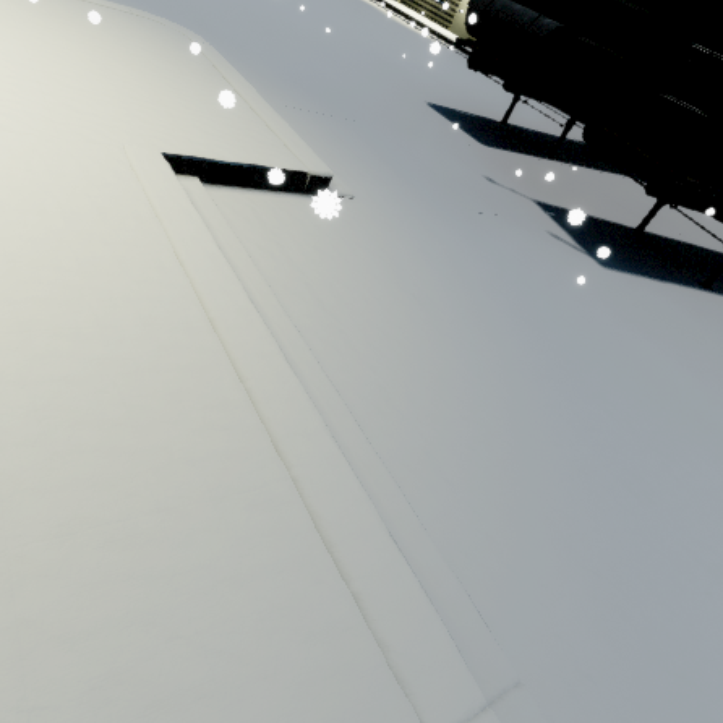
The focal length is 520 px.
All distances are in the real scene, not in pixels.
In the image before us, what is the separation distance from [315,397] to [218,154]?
3.25 metres

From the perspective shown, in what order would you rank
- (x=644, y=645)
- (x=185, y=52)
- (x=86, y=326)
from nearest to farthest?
(x=86, y=326) → (x=644, y=645) → (x=185, y=52)

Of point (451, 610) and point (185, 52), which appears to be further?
point (185, 52)

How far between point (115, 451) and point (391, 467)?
167 centimetres

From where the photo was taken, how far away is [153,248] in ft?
12.0

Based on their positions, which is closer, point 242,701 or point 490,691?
point 242,701

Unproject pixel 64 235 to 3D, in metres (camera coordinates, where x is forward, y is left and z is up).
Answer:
(3.40, 2.00, 0.84)

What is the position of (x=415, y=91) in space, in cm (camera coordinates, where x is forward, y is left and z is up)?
(1328, -132, 675)

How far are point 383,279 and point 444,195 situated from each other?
11.1ft

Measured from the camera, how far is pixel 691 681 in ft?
9.79

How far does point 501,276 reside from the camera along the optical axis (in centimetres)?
637

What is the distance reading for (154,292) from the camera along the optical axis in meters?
3.32

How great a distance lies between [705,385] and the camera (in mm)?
6184

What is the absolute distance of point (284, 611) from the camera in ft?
6.98

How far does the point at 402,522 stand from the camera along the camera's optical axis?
9.60 feet

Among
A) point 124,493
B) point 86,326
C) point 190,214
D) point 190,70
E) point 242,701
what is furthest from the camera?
point 190,70

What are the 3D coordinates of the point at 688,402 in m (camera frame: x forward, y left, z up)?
(5.67, -3.43, -0.45)

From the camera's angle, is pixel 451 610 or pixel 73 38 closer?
pixel 451 610

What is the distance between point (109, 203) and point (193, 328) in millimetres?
1504

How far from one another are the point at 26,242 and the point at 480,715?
3.60 m

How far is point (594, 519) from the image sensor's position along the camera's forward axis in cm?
369

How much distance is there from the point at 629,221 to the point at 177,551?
11509mm

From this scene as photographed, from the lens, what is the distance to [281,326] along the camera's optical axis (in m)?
3.86
